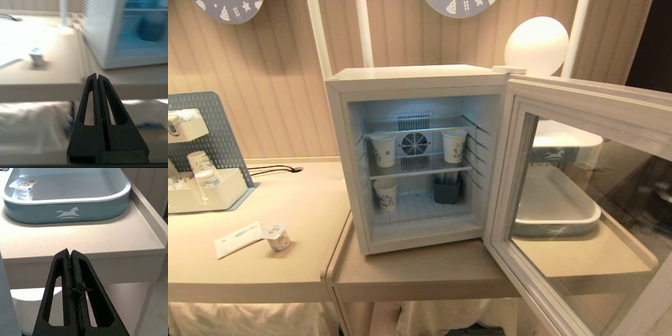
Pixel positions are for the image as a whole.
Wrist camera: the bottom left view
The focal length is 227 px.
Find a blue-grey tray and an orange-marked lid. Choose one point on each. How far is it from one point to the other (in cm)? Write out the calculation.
Blue-grey tray: pixel (68, 210), depth: about 53.7 cm
Orange-marked lid: pixel (24, 189), depth: about 57.9 cm
Gap in the image plane: about 12.7 cm
Depth gap = 57.9 - 53.7 = 4.2 cm
Straight-line distance = sqrt(gap in the image plane^2 + depth gap^2) = sqrt(12.7^2 + 4.2^2) = 13.4 cm
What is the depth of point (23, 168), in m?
0.795
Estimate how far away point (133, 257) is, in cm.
46.9
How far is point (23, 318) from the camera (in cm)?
75.6
